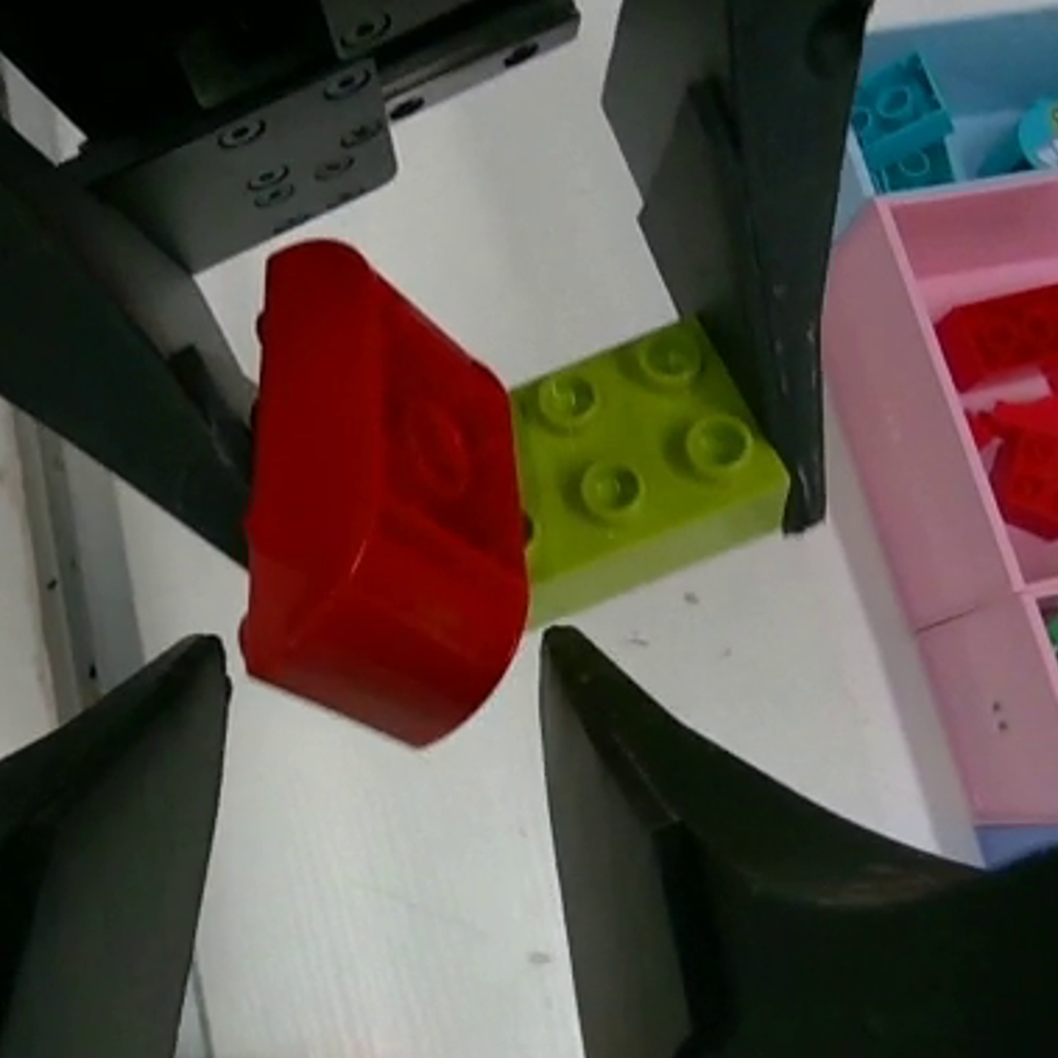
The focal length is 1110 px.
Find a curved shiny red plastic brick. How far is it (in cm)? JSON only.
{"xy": [389, 562], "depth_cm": 12.3}
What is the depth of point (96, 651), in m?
0.408
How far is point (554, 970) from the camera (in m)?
0.384
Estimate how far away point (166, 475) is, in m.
0.138
